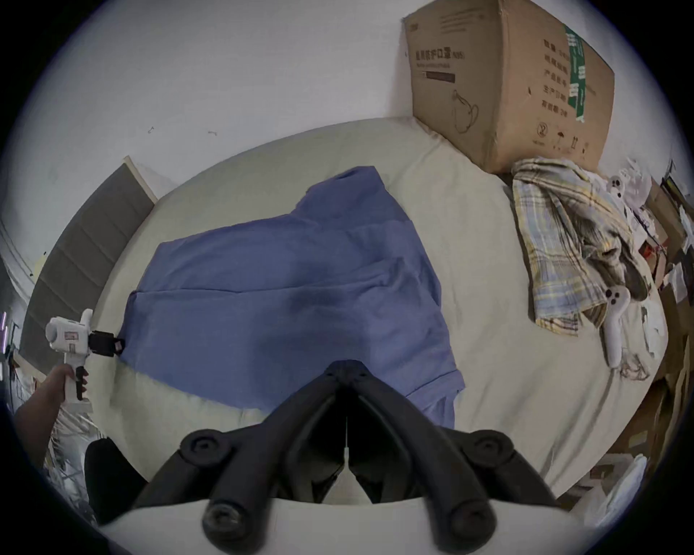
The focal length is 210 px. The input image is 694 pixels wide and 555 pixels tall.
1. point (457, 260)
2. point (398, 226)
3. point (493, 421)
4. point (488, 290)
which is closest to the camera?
point (493, 421)

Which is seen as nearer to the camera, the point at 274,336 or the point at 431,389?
the point at 431,389

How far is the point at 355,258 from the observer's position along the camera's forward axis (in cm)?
27.1

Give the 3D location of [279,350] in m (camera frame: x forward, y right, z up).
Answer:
(0.213, -0.075, -0.081)

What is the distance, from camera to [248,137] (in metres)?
0.738

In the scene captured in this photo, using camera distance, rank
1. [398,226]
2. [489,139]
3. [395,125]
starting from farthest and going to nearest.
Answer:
[395,125]
[489,139]
[398,226]

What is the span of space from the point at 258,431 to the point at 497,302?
263mm

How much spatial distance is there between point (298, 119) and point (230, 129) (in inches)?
12.87

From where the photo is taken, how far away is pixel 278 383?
0.628 ft

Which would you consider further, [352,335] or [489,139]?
[489,139]

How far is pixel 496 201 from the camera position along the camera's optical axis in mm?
302

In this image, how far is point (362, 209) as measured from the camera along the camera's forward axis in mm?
315

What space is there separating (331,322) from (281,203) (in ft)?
0.967

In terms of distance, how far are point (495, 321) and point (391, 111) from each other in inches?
37.09

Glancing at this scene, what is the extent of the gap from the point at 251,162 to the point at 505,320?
85.3 centimetres

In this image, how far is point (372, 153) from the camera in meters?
0.470

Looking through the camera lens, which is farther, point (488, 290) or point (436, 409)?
point (488, 290)

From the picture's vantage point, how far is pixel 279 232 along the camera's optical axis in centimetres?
32.1

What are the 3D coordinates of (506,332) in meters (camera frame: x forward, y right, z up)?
(0.183, 0.183, -0.063)

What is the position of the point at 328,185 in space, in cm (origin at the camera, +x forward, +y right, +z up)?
(33.8, -3.2, 16.3)

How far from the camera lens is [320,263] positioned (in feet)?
0.906

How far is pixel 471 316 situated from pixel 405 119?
846 mm

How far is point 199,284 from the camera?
316 millimetres
